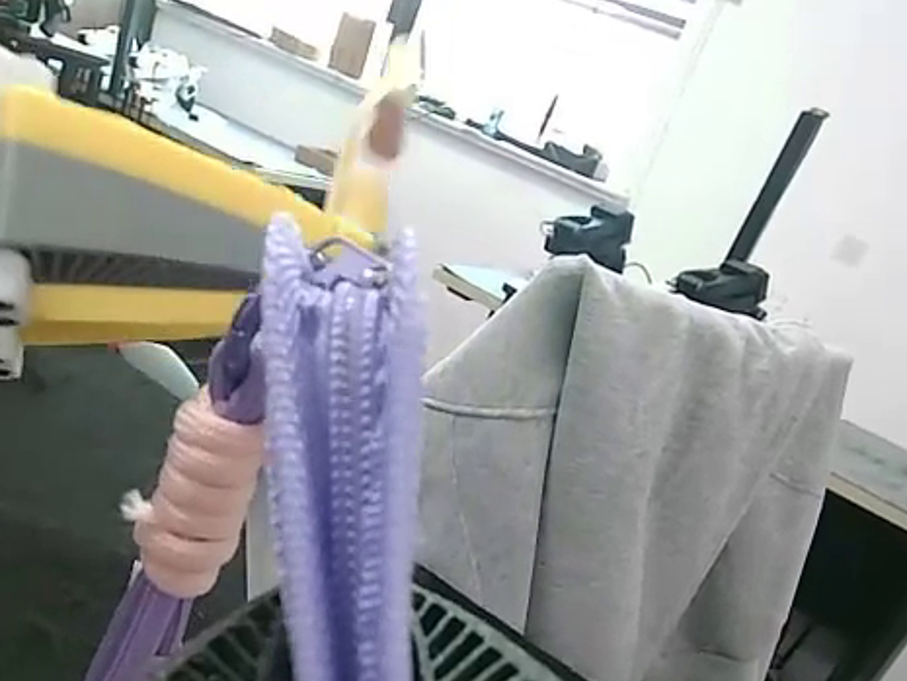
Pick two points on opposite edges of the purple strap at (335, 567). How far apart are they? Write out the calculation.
True size ≈ 1.6 cm
Endpoints: (279, 567), (410, 567)
Size in the image = 410 − 279 = 131 px
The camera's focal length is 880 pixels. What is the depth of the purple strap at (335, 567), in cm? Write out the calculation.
Depth = focal length × true size ÷ size in the image = 880 × 1.6 ÷ 131 = 10.7 cm
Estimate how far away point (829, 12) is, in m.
1.682
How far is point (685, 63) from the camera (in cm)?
186.6
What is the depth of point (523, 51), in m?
2.275
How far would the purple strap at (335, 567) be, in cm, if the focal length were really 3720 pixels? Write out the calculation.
Depth = focal length × true size ÷ size in the image = 3720 × 1.6 ÷ 131 = 45.4 cm
